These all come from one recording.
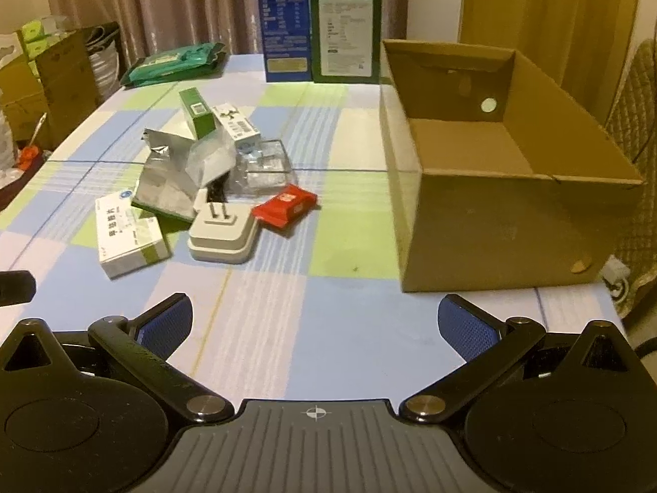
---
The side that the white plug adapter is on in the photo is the left.
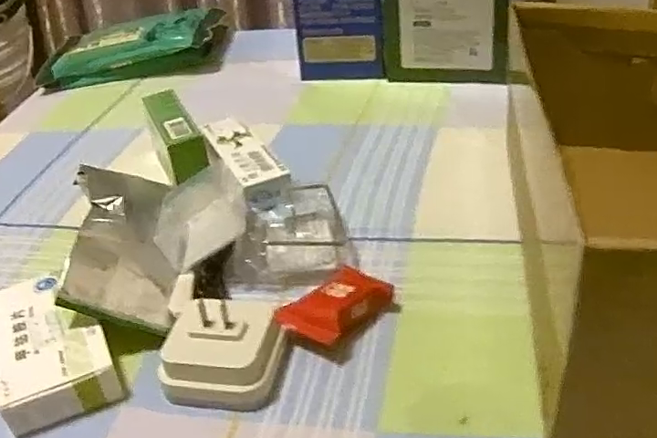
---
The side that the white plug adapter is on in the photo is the left.
